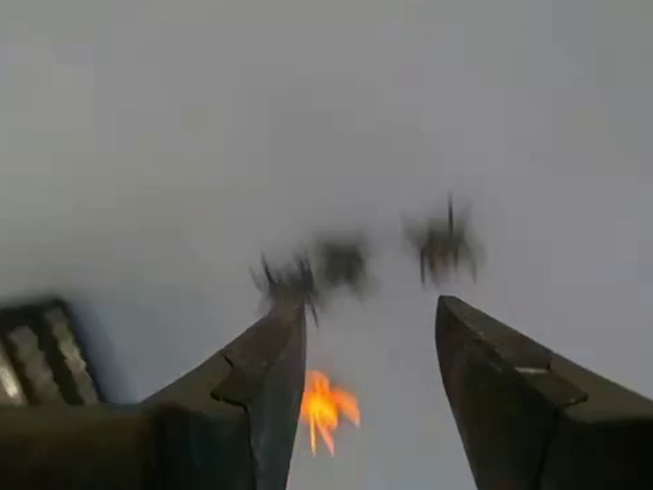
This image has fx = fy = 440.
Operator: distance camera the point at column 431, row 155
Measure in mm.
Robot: 171
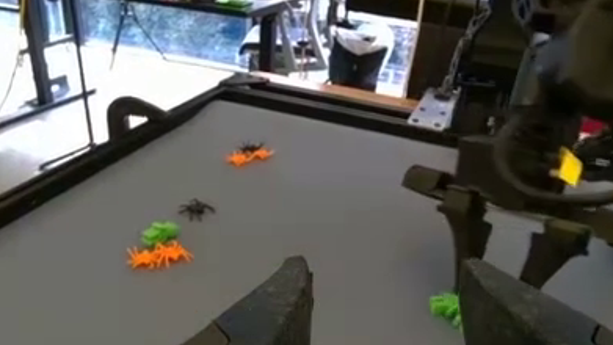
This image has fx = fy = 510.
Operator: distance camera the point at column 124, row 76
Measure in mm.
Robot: 3246
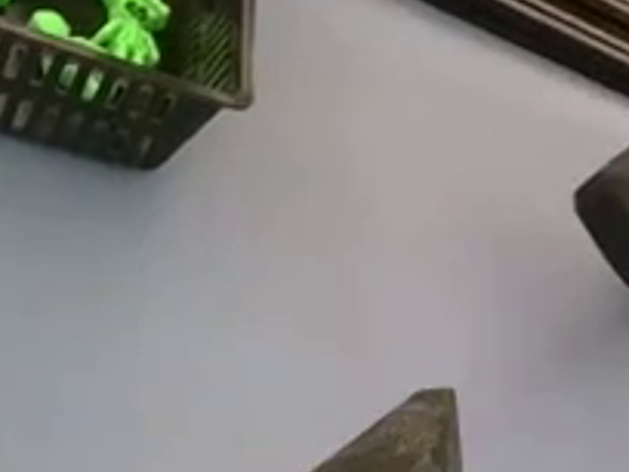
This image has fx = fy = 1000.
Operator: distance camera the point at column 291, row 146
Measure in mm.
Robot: 389
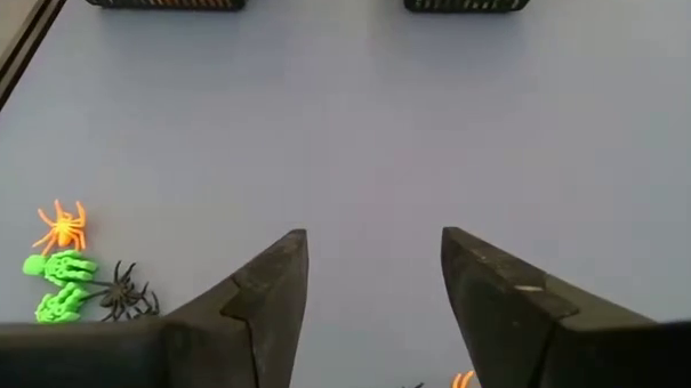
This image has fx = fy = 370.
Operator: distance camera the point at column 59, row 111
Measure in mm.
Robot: 251
